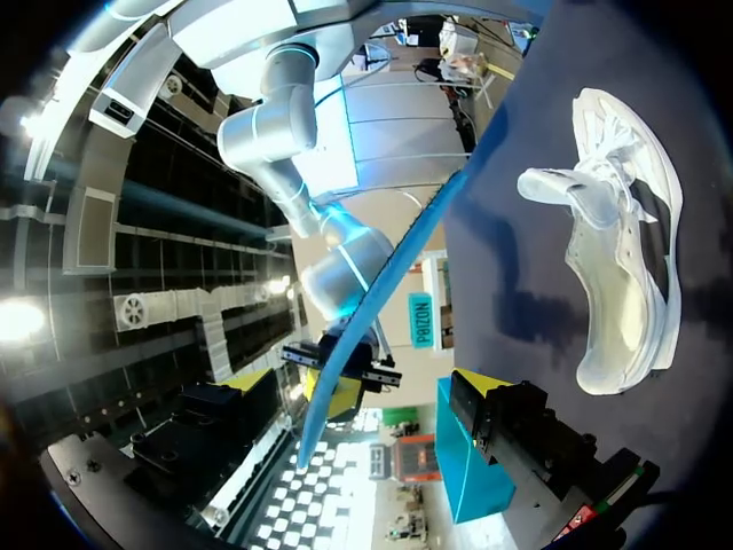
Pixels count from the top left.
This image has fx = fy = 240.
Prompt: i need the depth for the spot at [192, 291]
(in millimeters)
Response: Approximately 3973 mm.

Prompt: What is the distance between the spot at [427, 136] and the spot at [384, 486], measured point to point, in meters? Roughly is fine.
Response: Approximately 6.96 m.

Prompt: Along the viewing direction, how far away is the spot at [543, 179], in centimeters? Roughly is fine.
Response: Approximately 11 cm.

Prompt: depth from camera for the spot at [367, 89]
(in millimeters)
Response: Approximately 2041 mm.

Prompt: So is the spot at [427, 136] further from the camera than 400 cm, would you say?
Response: No.

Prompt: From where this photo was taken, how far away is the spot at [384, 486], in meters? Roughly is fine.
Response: Approximately 4.39 m.

